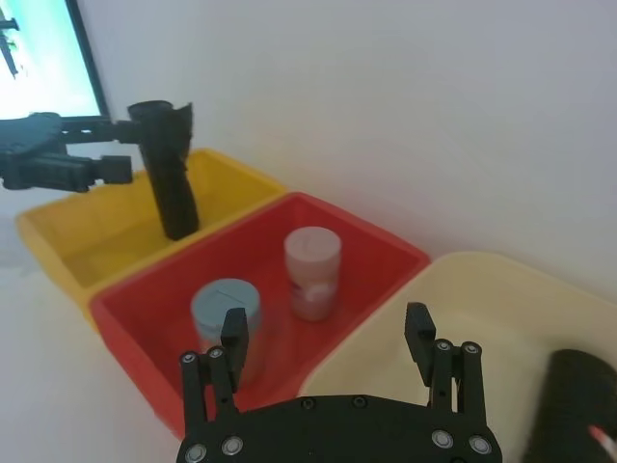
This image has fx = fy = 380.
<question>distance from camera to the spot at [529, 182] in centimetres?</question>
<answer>31.8</answer>
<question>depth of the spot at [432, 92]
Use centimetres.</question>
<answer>34.3</answer>
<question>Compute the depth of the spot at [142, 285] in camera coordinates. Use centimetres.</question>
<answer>33.4</answer>
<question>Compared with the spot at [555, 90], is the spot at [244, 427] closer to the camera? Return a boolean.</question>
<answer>true</answer>
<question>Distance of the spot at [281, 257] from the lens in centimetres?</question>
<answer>43.6</answer>
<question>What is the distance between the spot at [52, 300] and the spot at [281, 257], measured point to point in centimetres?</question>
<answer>23.7</answer>
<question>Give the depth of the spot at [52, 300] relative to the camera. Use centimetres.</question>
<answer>37.6</answer>
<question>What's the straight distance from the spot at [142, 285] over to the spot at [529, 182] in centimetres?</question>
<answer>34.6</answer>
